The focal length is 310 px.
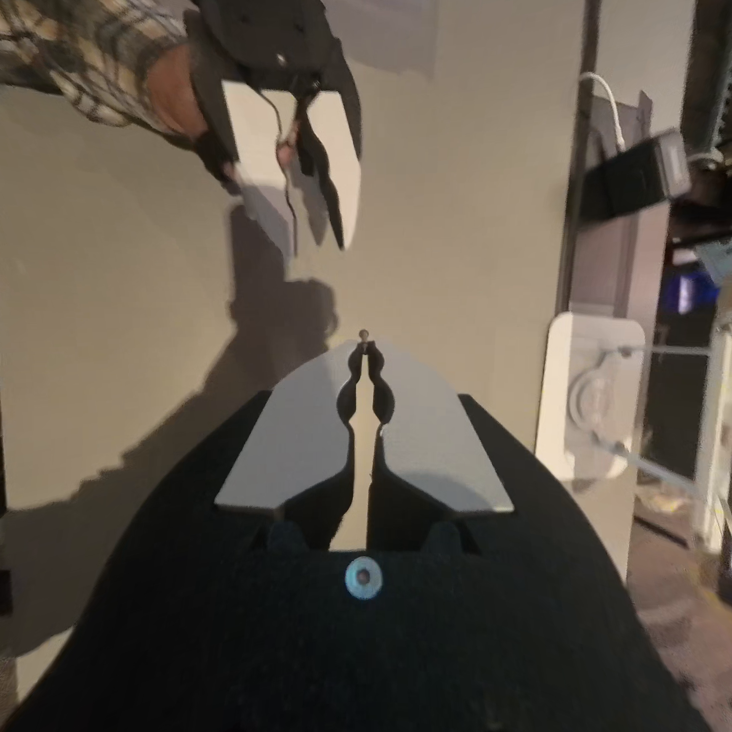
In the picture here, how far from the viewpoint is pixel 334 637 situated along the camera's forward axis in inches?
1.69

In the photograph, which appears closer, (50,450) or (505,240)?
(50,450)

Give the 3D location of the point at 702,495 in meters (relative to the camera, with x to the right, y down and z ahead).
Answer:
(0.297, 0.115, 0.271)

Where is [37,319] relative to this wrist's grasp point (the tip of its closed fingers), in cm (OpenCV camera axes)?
(-28.5, -3.1, 12.3)

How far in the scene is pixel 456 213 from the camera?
0.35m

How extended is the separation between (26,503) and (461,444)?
1.305ft

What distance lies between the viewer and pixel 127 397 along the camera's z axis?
0.948 feet

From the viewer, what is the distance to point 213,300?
30.0cm

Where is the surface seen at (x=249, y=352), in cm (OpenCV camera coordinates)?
(-11.9, -1.4, 31.2)

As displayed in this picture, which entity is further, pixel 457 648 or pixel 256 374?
pixel 256 374

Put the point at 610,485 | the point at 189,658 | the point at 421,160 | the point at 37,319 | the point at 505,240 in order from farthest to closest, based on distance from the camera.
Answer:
1. the point at 610,485
2. the point at 505,240
3. the point at 421,160
4. the point at 37,319
5. the point at 189,658

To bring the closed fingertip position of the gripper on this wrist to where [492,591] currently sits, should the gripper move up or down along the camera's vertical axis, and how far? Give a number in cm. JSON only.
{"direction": "down", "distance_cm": 4.4}

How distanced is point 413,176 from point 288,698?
396 millimetres

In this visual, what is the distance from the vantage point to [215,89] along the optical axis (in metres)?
0.16

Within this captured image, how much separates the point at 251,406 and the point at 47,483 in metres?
0.33

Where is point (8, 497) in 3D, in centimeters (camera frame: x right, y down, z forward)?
(-31.7, 11.6, 27.2)

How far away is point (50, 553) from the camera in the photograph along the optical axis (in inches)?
11.18

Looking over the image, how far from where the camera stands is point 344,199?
200mm

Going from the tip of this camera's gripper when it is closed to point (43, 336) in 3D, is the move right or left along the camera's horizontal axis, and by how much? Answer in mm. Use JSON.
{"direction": "left", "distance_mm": 282}

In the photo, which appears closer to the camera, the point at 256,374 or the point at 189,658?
the point at 189,658

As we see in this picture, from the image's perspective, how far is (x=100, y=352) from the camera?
0.28 m

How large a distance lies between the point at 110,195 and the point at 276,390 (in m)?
0.31

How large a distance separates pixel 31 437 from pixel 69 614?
0.570 feet

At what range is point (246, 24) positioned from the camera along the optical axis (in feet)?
0.54

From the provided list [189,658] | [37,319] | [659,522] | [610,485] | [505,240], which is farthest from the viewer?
[659,522]

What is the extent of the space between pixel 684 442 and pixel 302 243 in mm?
1170

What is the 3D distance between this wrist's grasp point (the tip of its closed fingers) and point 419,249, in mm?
246
